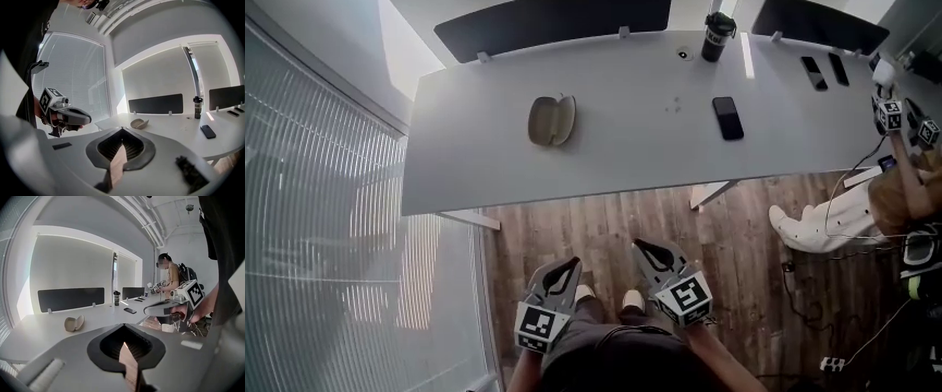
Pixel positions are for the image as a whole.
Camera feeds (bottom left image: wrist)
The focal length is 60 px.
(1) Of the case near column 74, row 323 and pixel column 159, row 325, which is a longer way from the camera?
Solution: Pixel column 159, row 325, it's more distant.
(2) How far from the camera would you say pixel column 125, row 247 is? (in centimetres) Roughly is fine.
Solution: Estimated at 123 centimetres.
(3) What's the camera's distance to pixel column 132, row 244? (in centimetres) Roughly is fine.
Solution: Approximately 146 centimetres.
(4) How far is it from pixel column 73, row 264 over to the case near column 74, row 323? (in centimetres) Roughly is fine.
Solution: Close to 78 centimetres.
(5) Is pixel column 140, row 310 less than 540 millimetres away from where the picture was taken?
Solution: No
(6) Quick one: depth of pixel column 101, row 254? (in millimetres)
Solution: 1025 millimetres, roughly.
